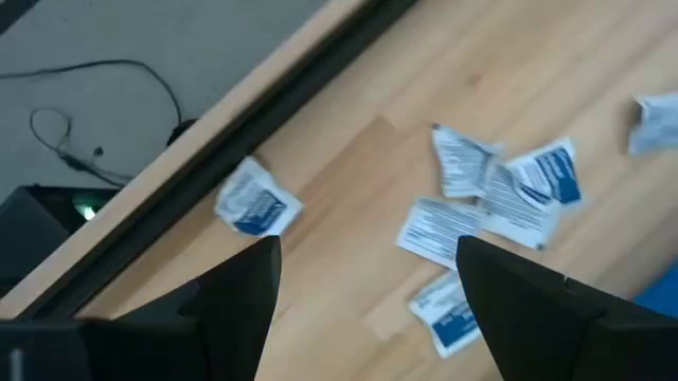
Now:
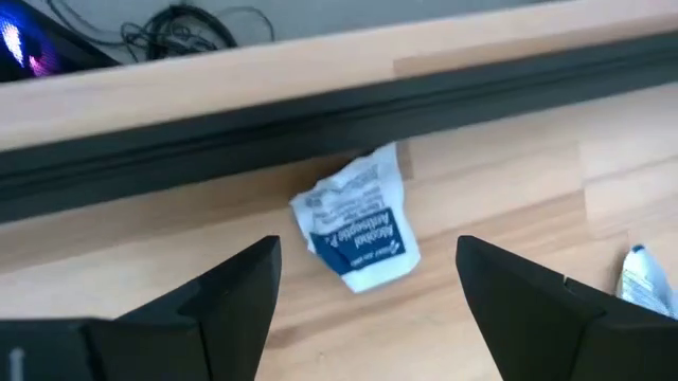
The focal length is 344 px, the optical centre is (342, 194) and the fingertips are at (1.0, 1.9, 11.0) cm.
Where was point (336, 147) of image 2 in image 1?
[222, 174]
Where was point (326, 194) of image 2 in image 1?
[227, 199]
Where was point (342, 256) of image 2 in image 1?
[254, 225]
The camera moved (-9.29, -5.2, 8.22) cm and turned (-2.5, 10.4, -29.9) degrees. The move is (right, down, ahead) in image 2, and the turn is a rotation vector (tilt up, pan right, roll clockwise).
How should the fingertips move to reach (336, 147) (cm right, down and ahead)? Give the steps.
Match in image 1: (222, 174)
Lens distortion: small
Corrected for the turn = (222, 174) rotated by (2.5, -10.4, 29.9) degrees = (181, 78)
Disparity in x = 181 - 336 = -155 px
Pixels from centre = 181 - 342 = -161 px
Depth = (focal length × move right - pixels from centre × move ahead) / disparity = (344 × (-9.29) - (-161) × 8.22) / (-155) = (-3195.76 - (-1323.42)) / (-155) = -1872.34 / (-155) = 12.1 cm
Right of the camera = (x - centre x) × depth / focal length = (336 - 342) × 12.1 / 344 = -0.2 cm
Down from the camera = (y - centre y) × depth / focal length = (147 - 194) × 12.1 / 344 = -1.7 cm
From the fingertips = (right, down, depth) - fingertips = (-0.2, -1.7, 12.1) - (1.0, 1.9, 11.0) = (-1.2, -3.6, 1.1) cm
Would the fingertips close on that exact spot? no
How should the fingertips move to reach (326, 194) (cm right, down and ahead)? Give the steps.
Match in image 1: (227, 199)
Lens distortion: small
Corrected for the turn = (227, 199) rotated by (2.5, -10.4, 29.9) degrees = (173, 105)
Disparity in x = 173 - 326 = -153 px
Pixels from centre = 173 - 342 = -169 px
Depth = (focal length × move right - pixels from centre × move ahead) / disparity = (344 × (-9.29) - (-169) × 8.22) / (-153) = (-3195.76 - (-1389.18)) / (-153) = -1806.58 / (-153) = 11.8 cm
Right of the camera = (x - centre x) × depth / focal length = (326 - 342) × 11.8 / 344 = -0.5 cm
Down from the camera = (y - centre y) × depth / focal length = (194 - 194) × 11.8 / 344 = 0.0 cm
From the fingertips = (right, down, depth) - fingertips = (-0.5, 0.0, 11.8) - (1.0, 1.9, 11.0) = (-1.5, -1.9, 0.8) cm
Would the fingertips close on that exact spot? maybe
